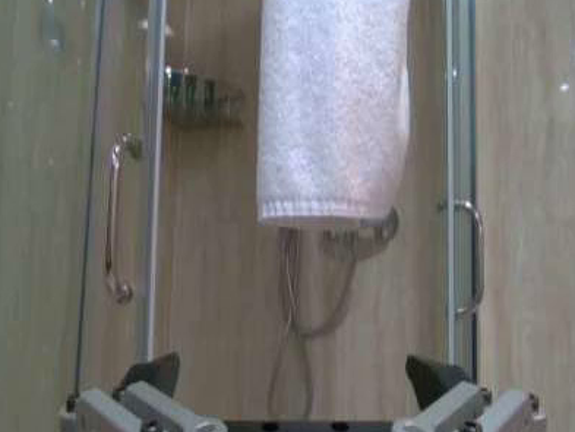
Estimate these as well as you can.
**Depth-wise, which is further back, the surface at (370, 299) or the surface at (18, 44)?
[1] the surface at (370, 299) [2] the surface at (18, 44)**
1

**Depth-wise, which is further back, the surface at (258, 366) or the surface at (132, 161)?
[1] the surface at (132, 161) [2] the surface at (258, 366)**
2

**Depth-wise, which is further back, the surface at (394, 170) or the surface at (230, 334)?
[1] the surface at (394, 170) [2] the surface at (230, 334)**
2

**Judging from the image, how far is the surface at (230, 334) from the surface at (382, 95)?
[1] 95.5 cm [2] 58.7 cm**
1

